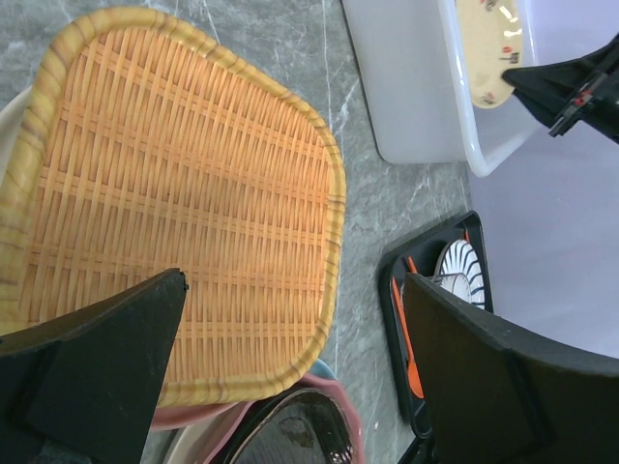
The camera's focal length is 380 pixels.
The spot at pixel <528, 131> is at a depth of 54 centimetres.
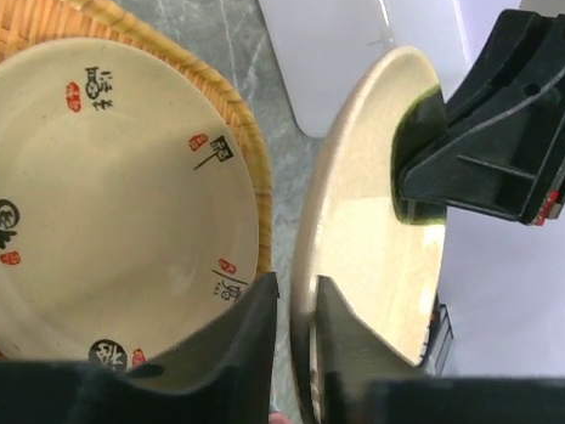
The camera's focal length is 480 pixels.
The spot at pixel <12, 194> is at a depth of 18 centimetres.
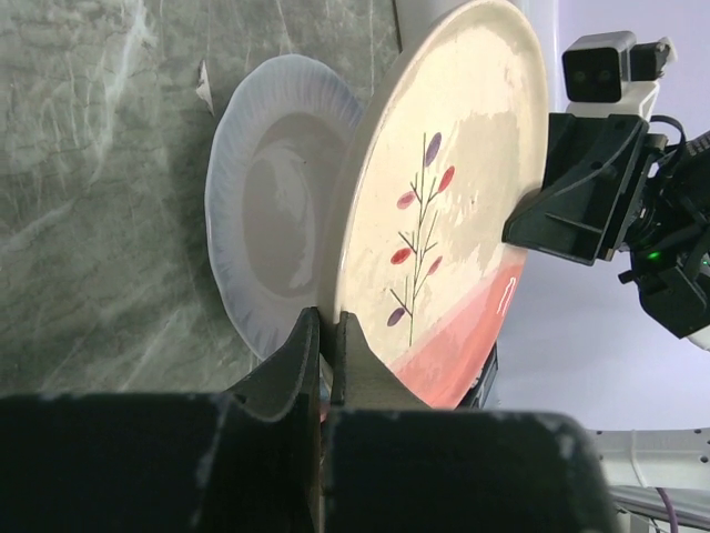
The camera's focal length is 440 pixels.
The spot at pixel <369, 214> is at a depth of 15 centimetres.
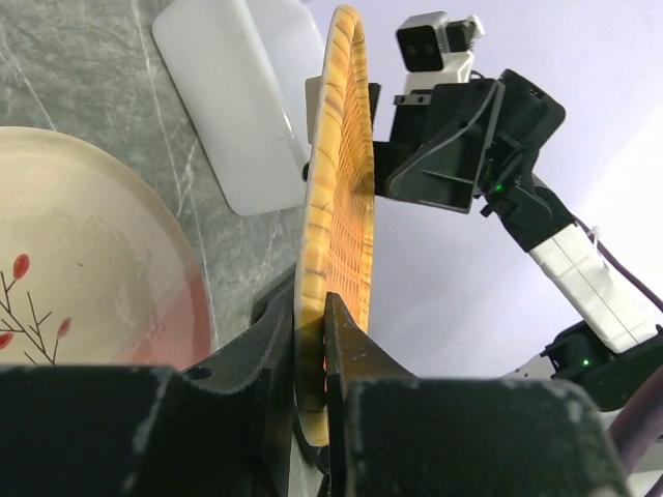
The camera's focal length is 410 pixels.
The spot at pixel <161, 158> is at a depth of 42 centimetres.
